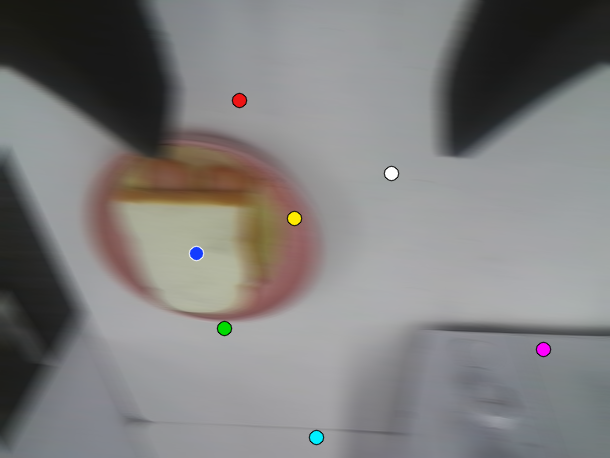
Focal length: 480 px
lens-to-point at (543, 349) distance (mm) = 494
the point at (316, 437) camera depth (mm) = 714
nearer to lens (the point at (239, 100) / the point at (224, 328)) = point at (239, 100)
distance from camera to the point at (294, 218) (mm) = 433
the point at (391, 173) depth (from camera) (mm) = 410
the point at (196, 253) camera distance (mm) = 409
